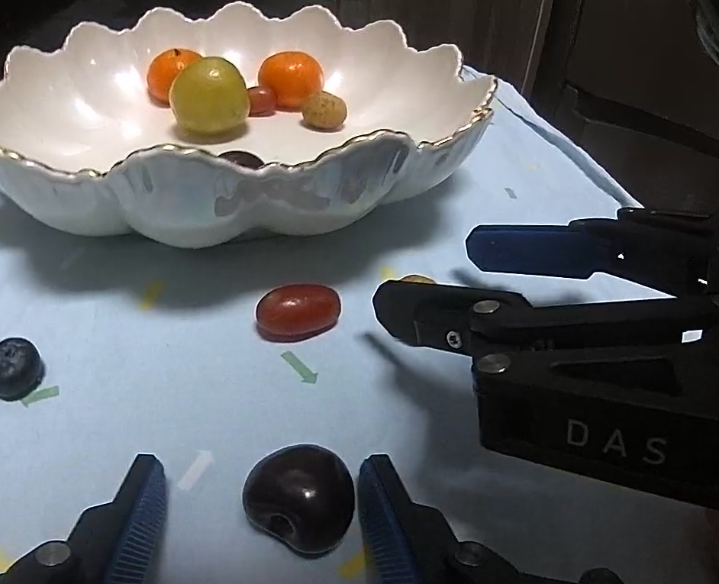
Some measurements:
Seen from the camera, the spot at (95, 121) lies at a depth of 256 mm.
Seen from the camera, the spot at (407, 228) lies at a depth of 224 mm.
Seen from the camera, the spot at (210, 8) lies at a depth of 469 mm.
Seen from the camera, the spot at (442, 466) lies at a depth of 134 mm.
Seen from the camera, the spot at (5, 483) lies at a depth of 100 mm.
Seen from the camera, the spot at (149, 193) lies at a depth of 127 mm.
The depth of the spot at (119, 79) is 277 mm.
